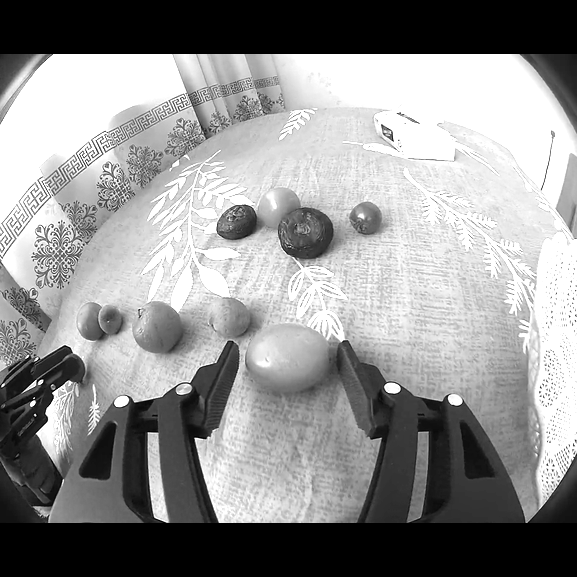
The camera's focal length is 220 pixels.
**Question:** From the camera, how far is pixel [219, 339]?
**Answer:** 0.146 m

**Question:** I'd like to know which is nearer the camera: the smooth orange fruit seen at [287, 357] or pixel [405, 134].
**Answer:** the smooth orange fruit seen at [287, 357]

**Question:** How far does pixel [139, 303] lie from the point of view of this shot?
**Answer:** 0.183 m

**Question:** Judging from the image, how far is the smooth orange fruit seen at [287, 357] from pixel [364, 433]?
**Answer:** 0.059 m

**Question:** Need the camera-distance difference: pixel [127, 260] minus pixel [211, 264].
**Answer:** 0.042 m

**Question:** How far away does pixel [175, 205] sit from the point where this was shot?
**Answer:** 0.282 m

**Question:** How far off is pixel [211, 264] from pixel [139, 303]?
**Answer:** 0.085 m

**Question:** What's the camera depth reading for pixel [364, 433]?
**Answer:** 0.092 m

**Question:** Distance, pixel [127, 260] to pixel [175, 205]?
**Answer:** 0.109 m

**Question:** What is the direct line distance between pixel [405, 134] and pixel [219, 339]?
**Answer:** 0.322 m

